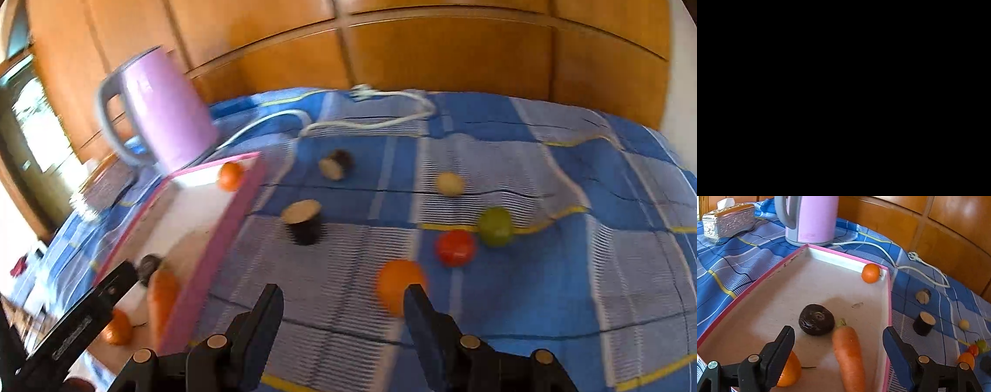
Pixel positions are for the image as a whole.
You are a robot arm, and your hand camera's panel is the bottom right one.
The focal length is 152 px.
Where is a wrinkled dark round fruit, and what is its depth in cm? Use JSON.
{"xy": [817, 319], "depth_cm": 17.3}
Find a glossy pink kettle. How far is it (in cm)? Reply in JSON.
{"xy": [812, 204], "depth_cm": 31.5}
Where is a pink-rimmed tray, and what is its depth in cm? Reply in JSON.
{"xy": [873, 337], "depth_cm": 19.3}
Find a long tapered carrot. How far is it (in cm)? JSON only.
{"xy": [850, 364], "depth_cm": 13.3}
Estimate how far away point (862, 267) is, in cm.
31.0
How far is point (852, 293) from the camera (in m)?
0.26
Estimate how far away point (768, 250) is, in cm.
32.6
